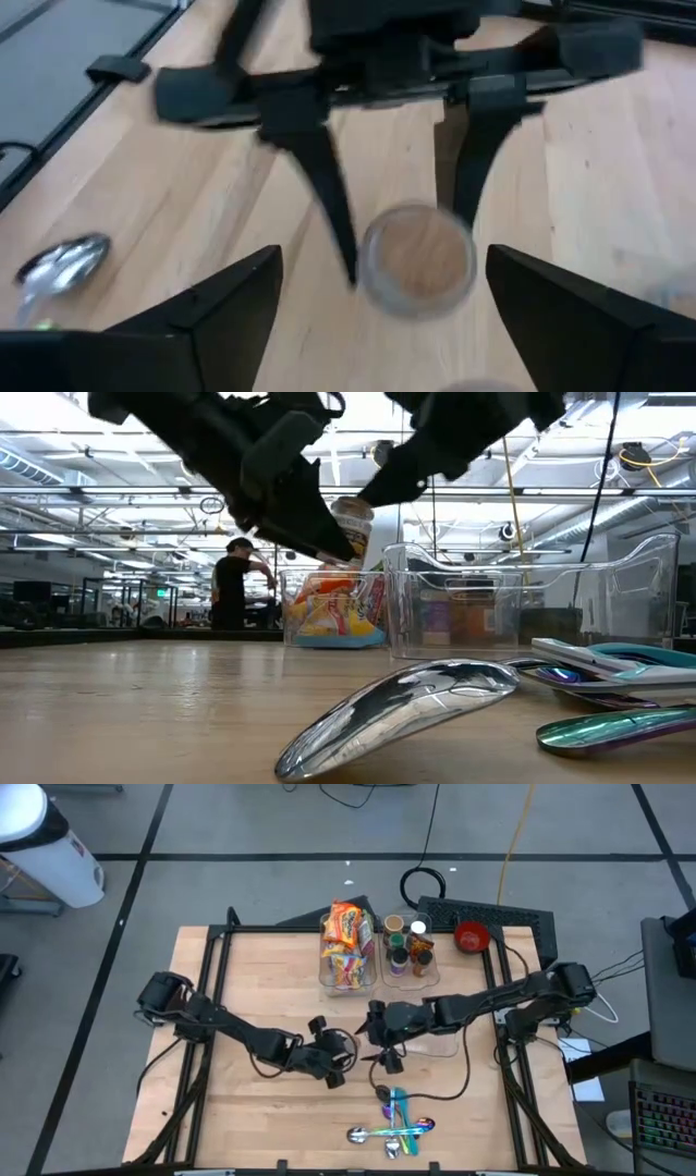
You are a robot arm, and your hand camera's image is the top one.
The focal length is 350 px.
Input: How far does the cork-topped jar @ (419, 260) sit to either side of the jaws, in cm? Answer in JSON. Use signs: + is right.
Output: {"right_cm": 1.2}
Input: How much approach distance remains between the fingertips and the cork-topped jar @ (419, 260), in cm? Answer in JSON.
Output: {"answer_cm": 0.6}
